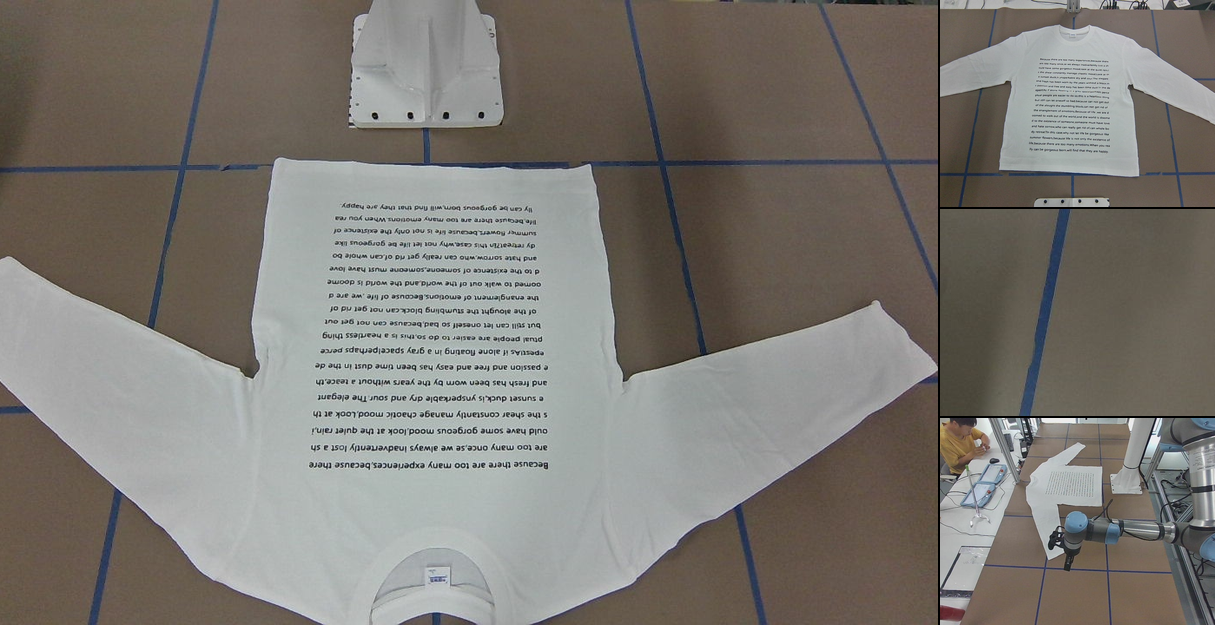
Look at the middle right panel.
* **pixel x=1159, y=380 distance to camera:** 14.3 in
* **pixel x=1115, y=257 distance from lens:** 14.1 in
* **depth at pixel x=971, y=415:** 13.8 in
* **range to pixel x=991, y=242:** 13.7 in
